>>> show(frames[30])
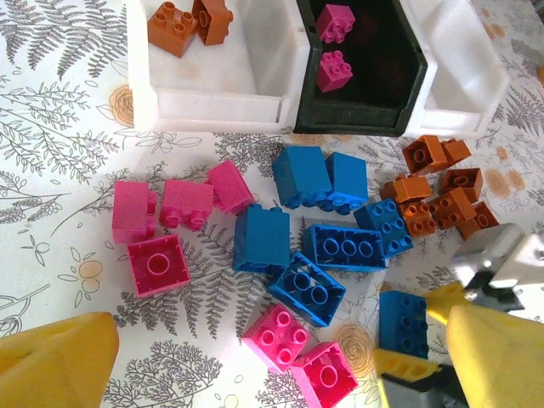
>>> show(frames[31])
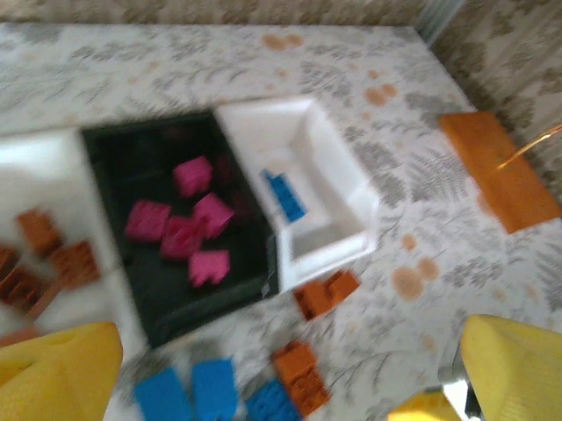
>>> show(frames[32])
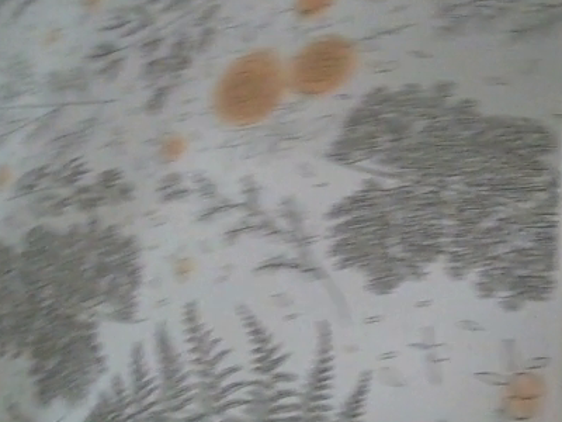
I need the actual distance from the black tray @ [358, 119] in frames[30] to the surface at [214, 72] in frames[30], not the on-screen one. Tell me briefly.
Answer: Just about 0.135 meters.
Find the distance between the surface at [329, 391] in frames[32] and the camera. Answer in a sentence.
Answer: The surface at [329, 391] in frames[32] sits about 0.219 meters away.
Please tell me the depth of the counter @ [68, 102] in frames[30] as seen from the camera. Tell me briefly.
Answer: 0.238 meters from the camera.
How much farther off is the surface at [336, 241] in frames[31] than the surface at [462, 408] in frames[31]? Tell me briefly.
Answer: Roughly 0.224 meters.
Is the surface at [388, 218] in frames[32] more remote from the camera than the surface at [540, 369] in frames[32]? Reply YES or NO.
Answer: YES
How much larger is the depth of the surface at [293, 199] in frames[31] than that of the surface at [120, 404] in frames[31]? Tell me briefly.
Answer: Roughly 0.077 meters farther from the camera.
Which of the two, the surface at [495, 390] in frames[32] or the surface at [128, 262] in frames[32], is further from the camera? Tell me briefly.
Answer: Looks like the surface at [128, 262] in frames[32].
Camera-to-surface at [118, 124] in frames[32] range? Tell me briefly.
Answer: Somewhere near 0.327 meters.
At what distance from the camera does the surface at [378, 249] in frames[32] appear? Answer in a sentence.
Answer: I'd estimate 0.225 meters.
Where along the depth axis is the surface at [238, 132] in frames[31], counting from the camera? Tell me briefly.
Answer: About 0.357 meters.
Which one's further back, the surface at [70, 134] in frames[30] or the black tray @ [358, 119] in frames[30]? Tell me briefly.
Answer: The black tray @ [358, 119] in frames[30], by depth.
